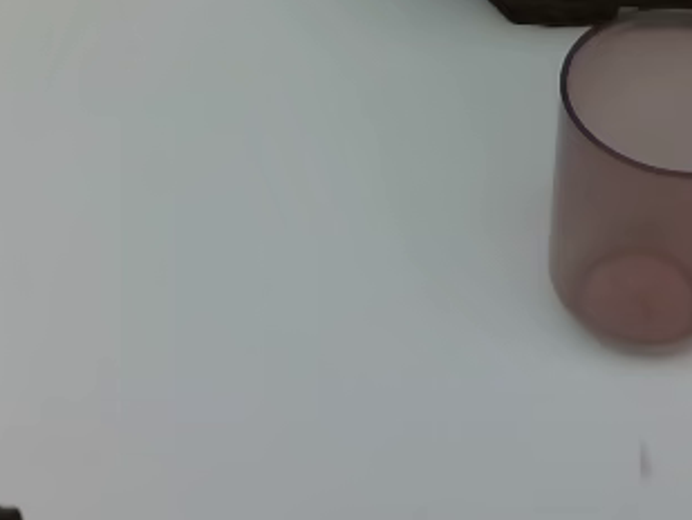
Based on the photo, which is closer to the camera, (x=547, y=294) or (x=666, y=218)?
(x=666, y=218)

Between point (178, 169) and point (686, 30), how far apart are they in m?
0.192

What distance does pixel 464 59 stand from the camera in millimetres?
522

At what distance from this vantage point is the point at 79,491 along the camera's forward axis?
1.357ft

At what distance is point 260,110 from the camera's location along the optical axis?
0.508 meters

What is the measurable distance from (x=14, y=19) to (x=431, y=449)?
0.252m

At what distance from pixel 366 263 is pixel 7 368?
0.121 metres

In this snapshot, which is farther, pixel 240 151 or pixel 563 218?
pixel 240 151

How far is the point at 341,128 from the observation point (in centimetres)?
50.1

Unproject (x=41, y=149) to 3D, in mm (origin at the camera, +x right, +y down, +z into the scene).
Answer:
(-111, -41, 499)

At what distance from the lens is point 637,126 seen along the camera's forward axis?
0.405 metres

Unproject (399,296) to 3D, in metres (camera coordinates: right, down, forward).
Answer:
(0.018, 0.012, 0.454)

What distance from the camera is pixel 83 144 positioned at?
50.0 centimetres

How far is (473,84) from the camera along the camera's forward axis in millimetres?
514

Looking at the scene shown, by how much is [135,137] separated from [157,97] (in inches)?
0.83

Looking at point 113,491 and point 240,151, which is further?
point 240,151

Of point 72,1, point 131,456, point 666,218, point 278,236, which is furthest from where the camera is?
point 72,1

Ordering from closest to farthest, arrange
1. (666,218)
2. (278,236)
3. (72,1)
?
(666,218), (278,236), (72,1)

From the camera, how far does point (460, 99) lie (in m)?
0.509

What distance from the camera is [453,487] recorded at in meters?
0.410

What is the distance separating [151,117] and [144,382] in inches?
4.58

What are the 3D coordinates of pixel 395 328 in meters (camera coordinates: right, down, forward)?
(0.016, 0.022, 0.446)

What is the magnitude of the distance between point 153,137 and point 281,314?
3.73 inches
